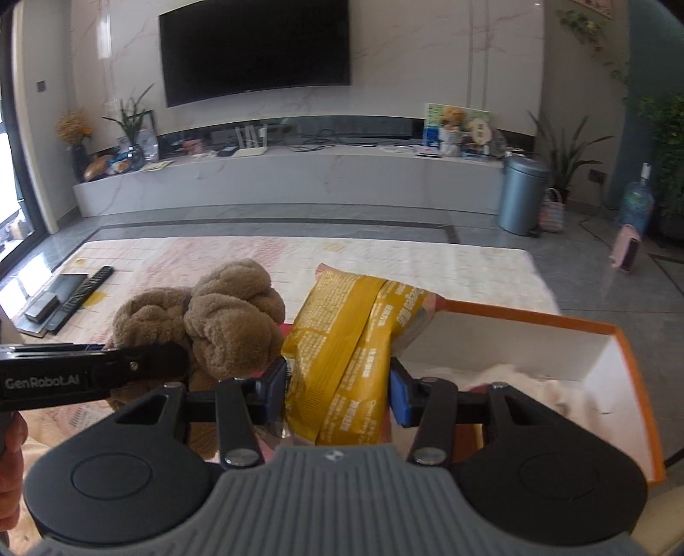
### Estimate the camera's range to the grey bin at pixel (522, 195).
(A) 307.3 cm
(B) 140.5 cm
(B) 140.5 cm

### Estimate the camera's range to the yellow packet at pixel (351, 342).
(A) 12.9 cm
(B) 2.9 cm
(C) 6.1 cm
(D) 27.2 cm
(A) 12.9 cm

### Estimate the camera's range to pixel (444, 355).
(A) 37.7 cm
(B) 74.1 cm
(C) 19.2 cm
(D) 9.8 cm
(A) 37.7 cm

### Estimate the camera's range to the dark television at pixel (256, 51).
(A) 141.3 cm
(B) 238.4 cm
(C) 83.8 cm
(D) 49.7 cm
(A) 141.3 cm

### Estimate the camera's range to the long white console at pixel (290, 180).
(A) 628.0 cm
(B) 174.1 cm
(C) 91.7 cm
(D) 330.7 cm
(B) 174.1 cm

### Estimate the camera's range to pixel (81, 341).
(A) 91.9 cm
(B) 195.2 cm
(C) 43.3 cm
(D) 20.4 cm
(C) 43.3 cm

